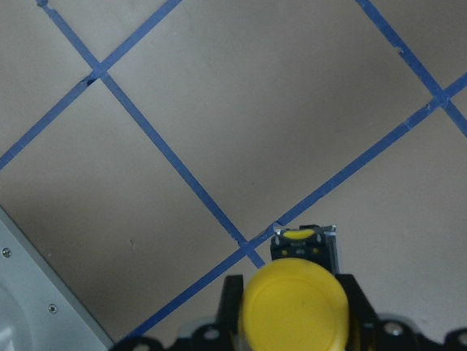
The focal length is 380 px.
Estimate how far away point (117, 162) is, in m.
0.404
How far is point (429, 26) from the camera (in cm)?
34.9
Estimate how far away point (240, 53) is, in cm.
37.4
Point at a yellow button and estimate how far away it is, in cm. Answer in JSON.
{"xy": [295, 308], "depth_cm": 13.8}
